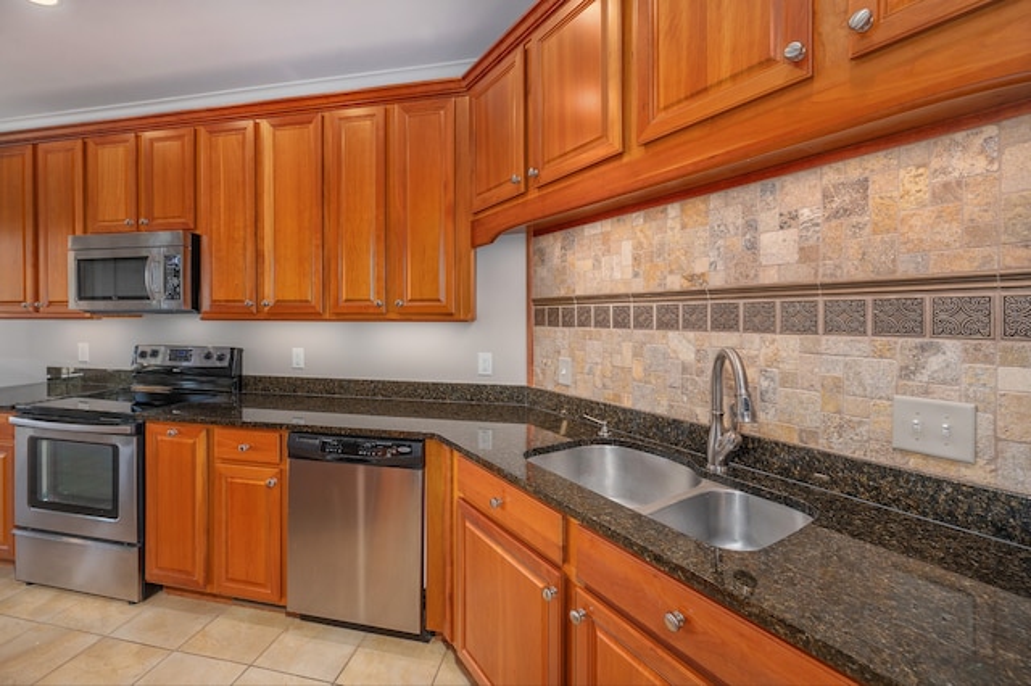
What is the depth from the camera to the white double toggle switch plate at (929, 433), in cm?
98.1
